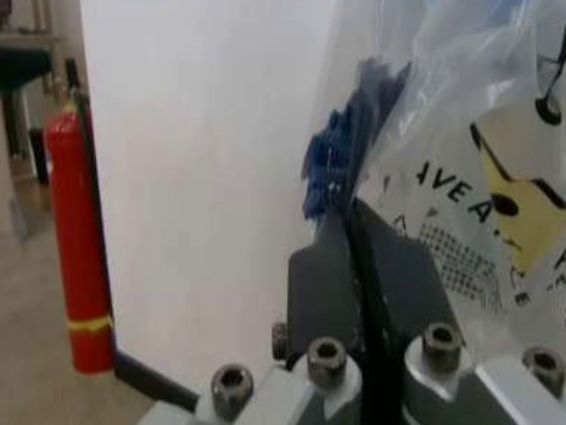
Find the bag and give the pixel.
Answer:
[535,125]

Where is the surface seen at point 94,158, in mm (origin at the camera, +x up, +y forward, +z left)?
(83, 976, 389)

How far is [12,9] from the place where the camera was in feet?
9.440

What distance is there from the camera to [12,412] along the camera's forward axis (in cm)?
92.6

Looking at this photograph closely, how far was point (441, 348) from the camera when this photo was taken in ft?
0.282

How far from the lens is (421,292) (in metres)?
0.105

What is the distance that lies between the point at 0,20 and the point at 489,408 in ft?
11.006

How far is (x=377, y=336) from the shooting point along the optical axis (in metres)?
0.100

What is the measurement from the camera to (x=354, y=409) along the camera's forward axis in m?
0.085

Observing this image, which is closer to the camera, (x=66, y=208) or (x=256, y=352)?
(x=256, y=352)

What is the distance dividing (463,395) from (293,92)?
0.551 m

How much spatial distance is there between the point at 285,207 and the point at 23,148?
8.268ft

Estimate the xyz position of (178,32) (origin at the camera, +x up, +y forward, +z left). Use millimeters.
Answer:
(208, 731, 161)

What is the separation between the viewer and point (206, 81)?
71.1 centimetres

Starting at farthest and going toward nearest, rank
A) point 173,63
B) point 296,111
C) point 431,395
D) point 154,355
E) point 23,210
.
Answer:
point 23,210 > point 154,355 > point 173,63 > point 296,111 > point 431,395

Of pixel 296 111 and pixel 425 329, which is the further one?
pixel 296 111

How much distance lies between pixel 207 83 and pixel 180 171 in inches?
5.17

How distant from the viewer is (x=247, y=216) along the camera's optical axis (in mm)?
700
